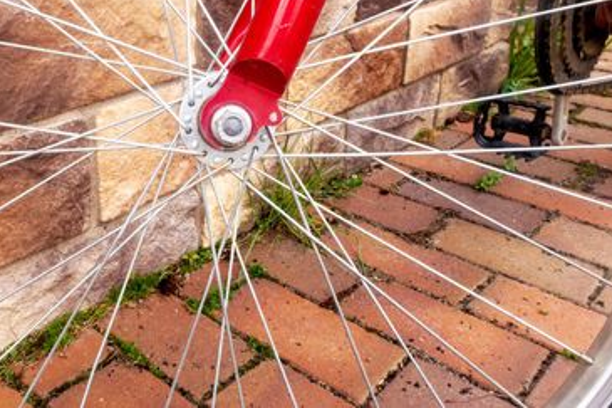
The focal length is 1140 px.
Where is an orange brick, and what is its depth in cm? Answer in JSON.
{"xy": [456, 333], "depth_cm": 93.7}
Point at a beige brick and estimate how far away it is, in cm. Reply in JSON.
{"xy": [32, 69], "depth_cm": 86.4}
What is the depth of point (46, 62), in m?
0.871
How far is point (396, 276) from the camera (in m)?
1.020
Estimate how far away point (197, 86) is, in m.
0.701
